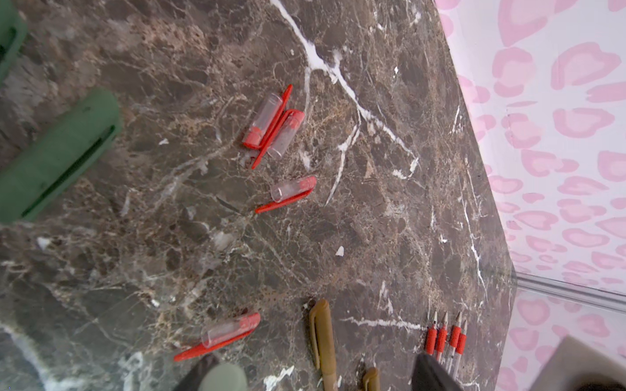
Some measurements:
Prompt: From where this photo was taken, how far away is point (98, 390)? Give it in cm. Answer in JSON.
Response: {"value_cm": 13.5}

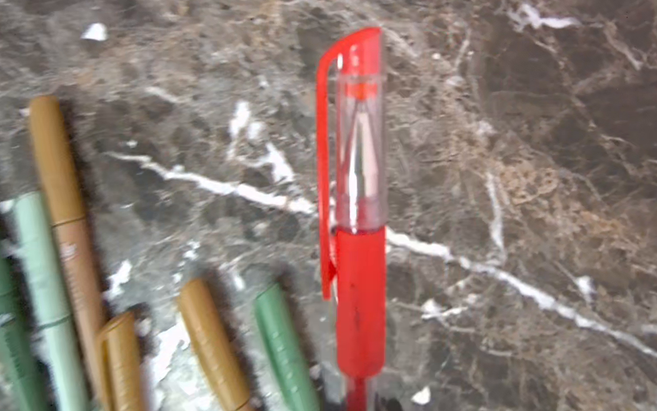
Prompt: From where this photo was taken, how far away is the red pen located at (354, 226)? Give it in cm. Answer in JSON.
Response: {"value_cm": 8.3}

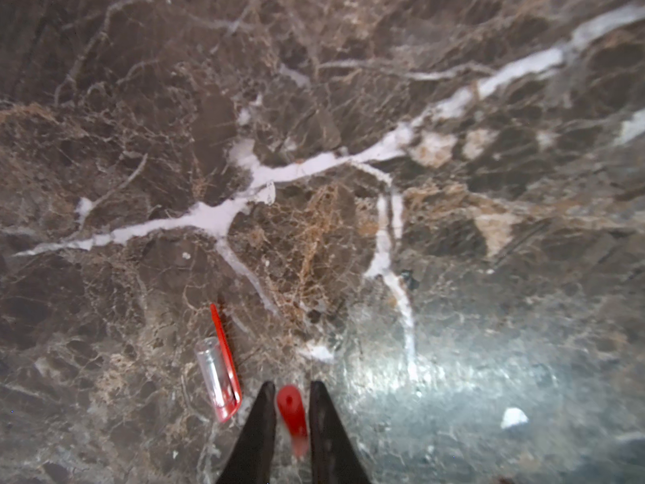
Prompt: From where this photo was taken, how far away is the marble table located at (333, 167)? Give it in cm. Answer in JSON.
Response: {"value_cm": 10.0}

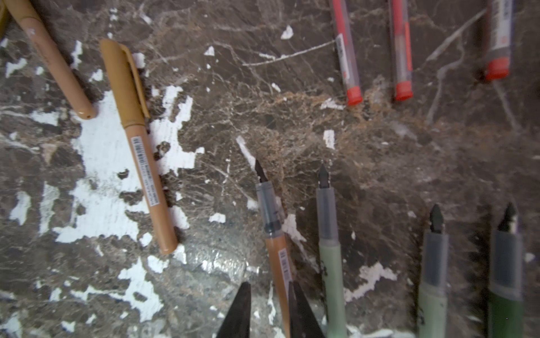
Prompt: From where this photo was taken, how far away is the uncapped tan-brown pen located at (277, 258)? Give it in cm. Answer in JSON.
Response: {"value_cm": 11.0}

